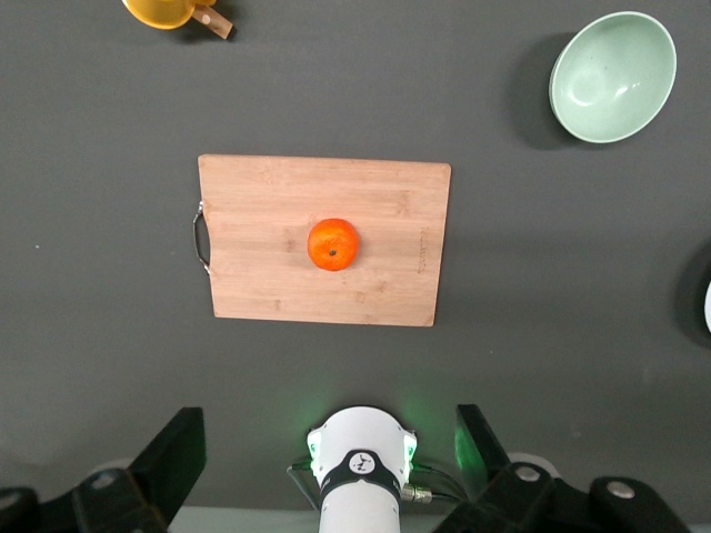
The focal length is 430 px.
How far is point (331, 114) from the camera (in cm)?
54.9
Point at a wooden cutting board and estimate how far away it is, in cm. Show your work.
Position in the image: (264, 202)
Opposite edges: (209, 235), (441, 245)
Size in pixels = √((441 − 209)² + (245 − 235)²) = 232 px
Physical size ≈ 32.3 cm
Distance from the camera = focal length × physical size ÷ size in pixels = 430 × 32.3 ÷ 232 = 59.9 cm
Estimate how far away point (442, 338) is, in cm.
66.5
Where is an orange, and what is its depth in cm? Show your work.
Position in the image: (334, 241)
Opposite edges: (333, 219), (333, 270)
Size in pixels = 270 − 219 = 51 px
Physical size ≈ 6.7 cm
Distance from the camera = focal length × physical size ÷ size in pixels = 430 × 6.7 ÷ 51 = 56.5 cm
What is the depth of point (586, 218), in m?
0.591
